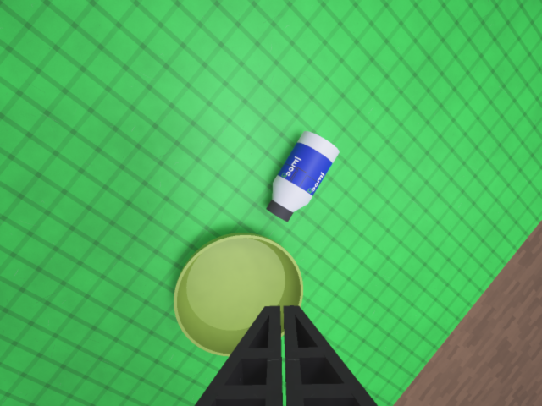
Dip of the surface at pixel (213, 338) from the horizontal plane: 72°
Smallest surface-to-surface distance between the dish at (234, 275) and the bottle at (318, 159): 3 centimeters
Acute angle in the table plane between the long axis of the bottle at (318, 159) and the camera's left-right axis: 58°
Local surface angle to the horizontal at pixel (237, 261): 0°
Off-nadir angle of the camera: 17°
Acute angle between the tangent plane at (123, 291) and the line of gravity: 90°
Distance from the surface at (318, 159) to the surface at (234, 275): 17 centimeters
